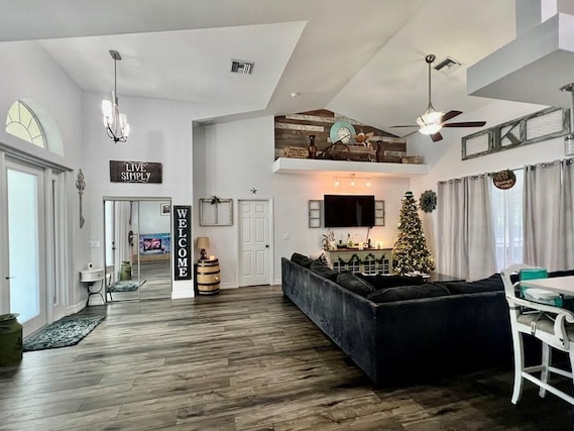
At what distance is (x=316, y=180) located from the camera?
7.00 m

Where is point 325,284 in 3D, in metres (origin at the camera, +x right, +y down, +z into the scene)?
(0.45, 0.83, 3.37)

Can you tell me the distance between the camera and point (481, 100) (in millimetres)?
5556

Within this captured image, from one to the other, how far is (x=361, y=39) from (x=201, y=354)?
177 inches

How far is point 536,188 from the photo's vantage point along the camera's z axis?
186 inches

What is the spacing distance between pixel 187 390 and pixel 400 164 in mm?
6449

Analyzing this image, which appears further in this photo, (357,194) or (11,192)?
(357,194)

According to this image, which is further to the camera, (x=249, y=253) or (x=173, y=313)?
(x=249, y=253)

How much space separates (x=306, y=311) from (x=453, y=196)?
4.48 m

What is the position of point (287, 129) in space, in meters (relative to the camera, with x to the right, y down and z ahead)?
(-0.02, -2.06, 6.81)

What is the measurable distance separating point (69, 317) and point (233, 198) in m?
3.63

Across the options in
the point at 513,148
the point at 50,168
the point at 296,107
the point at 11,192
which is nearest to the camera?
the point at 11,192

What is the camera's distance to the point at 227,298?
534cm

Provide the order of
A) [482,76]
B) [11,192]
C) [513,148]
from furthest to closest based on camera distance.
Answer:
[513,148] → [11,192] → [482,76]

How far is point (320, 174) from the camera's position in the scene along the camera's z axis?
22.8ft

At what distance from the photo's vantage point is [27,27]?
199 cm

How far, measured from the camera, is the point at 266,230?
21.9 feet

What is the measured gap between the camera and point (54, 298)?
4145 millimetres

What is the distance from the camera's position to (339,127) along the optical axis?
21.4 ft

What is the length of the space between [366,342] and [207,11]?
3.06 meters

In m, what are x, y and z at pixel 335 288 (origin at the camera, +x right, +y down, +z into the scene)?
(0.53, 0.81, 3.10)

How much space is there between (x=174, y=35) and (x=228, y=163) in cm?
304

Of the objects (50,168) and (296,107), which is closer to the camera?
(50,168)
